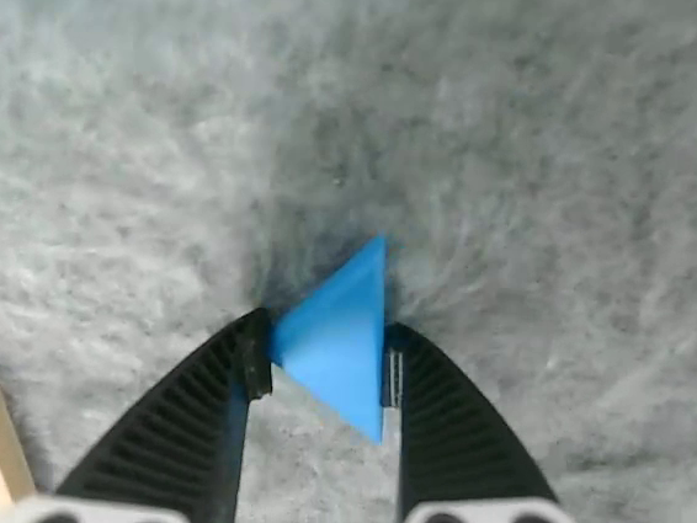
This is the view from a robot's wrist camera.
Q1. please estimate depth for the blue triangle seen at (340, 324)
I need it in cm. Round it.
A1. 11 cm from the camera.

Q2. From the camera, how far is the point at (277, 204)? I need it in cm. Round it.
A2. Roughly 10 cm from the viewpoint.

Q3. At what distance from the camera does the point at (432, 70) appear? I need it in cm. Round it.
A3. The depth is 9 cm.

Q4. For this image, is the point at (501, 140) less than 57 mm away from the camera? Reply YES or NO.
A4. NO

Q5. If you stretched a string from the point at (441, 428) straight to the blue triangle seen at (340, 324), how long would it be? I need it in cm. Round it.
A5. Looks like 3 cm.

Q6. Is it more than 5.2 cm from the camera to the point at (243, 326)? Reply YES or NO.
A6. YES

